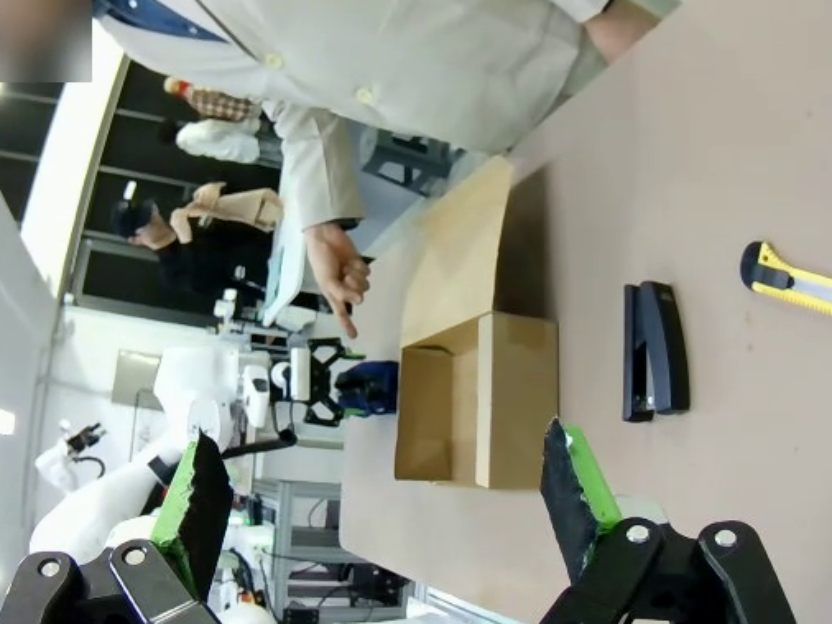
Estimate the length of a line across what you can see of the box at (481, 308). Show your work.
Actual span ≈ 41.0 cm
Endpoints: (473, 485), (489, 161)
Apparent span = sqrt((489 - 473)^2 + (485 - 161)^2) = 324 px
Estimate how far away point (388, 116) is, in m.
0.79
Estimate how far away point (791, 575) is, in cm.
30.6
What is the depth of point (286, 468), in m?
3.37
